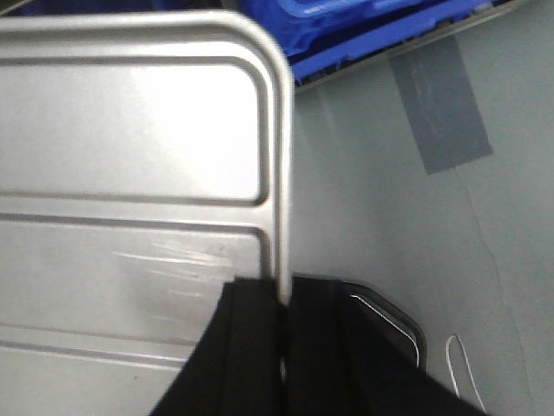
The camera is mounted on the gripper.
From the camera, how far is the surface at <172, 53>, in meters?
about 0.121 metres
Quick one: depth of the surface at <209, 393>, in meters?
about 0.078 metres
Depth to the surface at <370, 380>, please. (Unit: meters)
about 0.076 metres
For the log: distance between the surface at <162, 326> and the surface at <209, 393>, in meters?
about 0.065 metres
